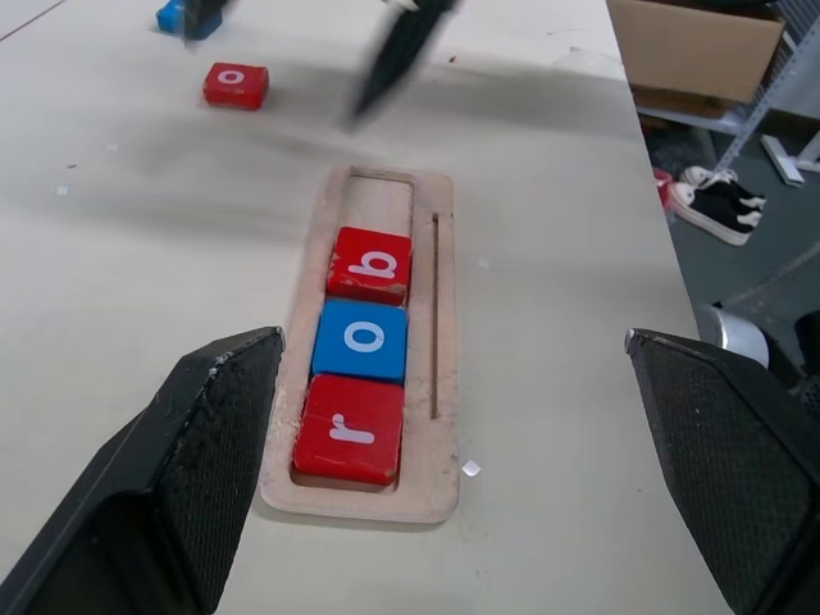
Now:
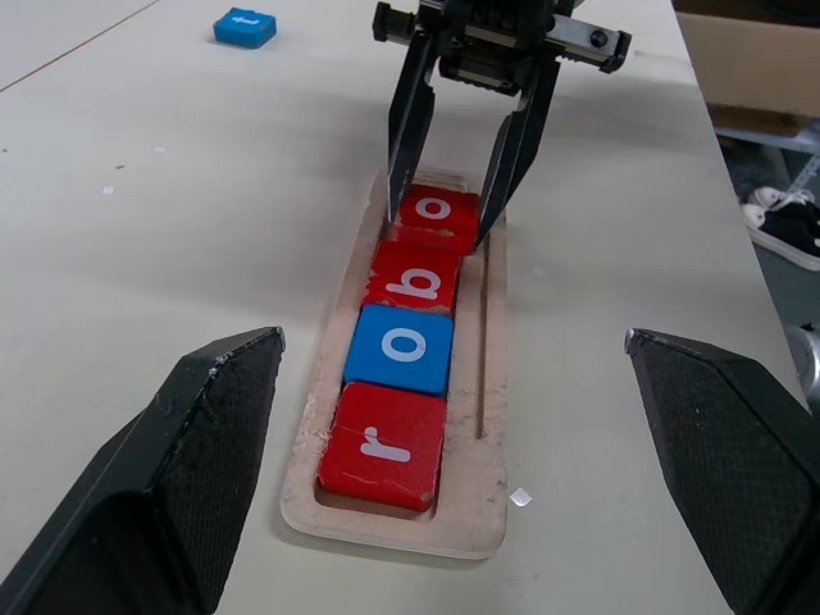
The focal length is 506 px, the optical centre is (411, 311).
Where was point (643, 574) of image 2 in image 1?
[574, 526]
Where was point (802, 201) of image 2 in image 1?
[727, 180]
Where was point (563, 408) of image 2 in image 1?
[506, 388]
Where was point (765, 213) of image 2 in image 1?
[694, 191]
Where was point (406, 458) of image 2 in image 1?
[371, 439]
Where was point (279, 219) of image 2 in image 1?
[239, 218]
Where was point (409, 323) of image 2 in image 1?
[368, 316]
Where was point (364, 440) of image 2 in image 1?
[332, 426]
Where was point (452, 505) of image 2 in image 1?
[412, 478]
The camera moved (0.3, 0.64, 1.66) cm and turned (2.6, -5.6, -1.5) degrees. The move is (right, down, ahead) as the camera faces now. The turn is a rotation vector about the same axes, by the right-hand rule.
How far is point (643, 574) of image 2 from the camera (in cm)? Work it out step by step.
Match in image 1: (574, 526)
Lens distortion: small
Corrected for the turn = (574, 526) rotated by (-2.6, 5.6, 1.5) degrees = (628, 568)
Disparity in x = 628 − 643 = -15 px
Pixels from centre = 628 − 411 = 217 px
Depth = (focal length × move right − pixels from centre × move ahead) / disparity = (506 × 0.3 − 217 × 1.66) / (-15) = (151.8 − 360.22) / (-15) = -208.42 / (-15) = 13.9 cm
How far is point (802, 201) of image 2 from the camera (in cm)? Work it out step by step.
Match in image 1: (727, 180)
Lens distortion: small
Corrected for the turn = (727, 180) rotated by (-2.6, 5.6, 1.5) degrees = (800, 205)
Disparity in y = 205 − 201 = 4 px, too small to triangulate
Estimated depth ≈ 133.0 cm
